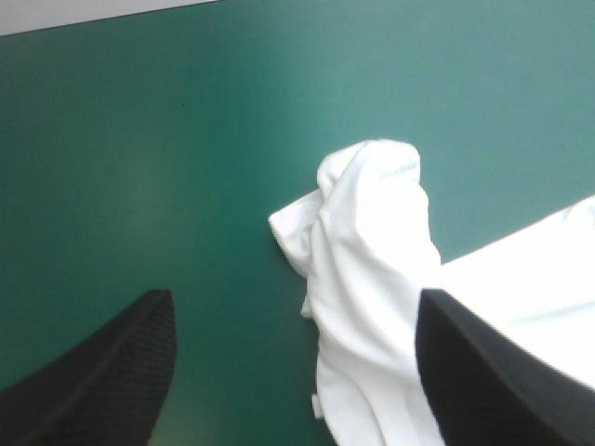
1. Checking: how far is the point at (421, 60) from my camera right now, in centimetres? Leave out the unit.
42.4
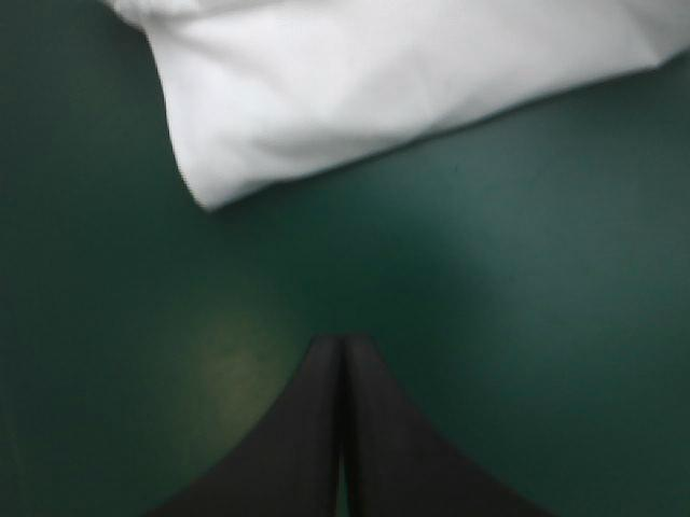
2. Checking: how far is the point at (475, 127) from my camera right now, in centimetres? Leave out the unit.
27.3
